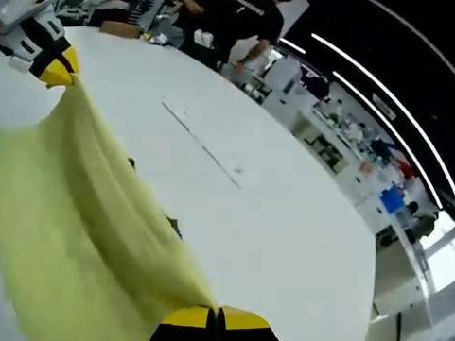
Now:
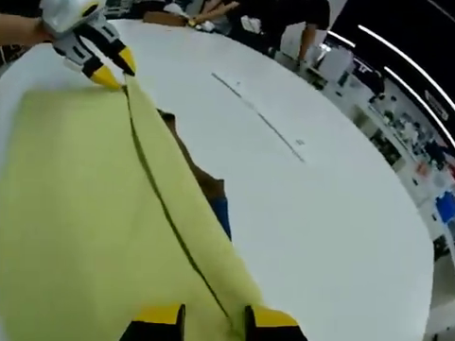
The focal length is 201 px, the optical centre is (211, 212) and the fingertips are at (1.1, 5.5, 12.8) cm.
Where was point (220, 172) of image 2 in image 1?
[174, 210]
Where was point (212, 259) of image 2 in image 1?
[176, 269]
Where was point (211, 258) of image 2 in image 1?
[175, 269]
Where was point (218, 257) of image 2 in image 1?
[181, 267]
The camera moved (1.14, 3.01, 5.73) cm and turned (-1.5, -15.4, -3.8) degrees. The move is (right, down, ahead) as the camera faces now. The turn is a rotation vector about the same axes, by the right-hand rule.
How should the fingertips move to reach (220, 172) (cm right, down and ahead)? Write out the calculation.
Match in image 1: (174, 210)
Lens distortion: small
Without the rotation = (174, 210) rotated by (1.5, 15.4, 3.8) degrees = (229, 204)
Shift in y = 204 - 172 = 32 px
Pixels from centre = 204 - 212 = -8 px
Depth = (focal length * move down - pixels from centre * move ahead) / shift = (201 * 3.01 - (-8) * 5.73) / 32 = (605.01 - (-45.84)) / 32 = 650.85 / 32 = 20.3 cm
Right of the camera = (x - centre x) * depth / focal length = (220 - 211) * 20.3 / 201 = 0.9 cm
Down from the camera = (y - centre y) * depth / focal length = (172 - 212) * 20.3 / 201 = -4.0 cm
From the fingertips = (right, down, depth) - fingertips = (0.9, -4.0, 20.3) - (1.1, 5.5, 12.8) = (-0.2, -9.5, 7.5) cm
If I closed now, would that point be between the fingertips? no
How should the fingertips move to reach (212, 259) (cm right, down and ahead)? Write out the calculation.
Match in image 1: (176, 269)
Lens distortion: too large to triangulate
Estimated depth ≈ 13.9 cm
Right of the camera = (x - centre x) * depth / focal length = (212 - 211) * 13.9 / 201 = 0.1 cm
Down from the camera = (y - centre y) * depth / focal length = (259 - 212) * 13.9 / 201 = 3.3 cm
From the fingertips = (right, down, depth) - fingertips = (0.1, 3.3, 13.9) - (1.1, 5.5, 12.8) = (-1.0, -2.2, 1.1) cm
If I closed now, would that point be between the fingertips? no
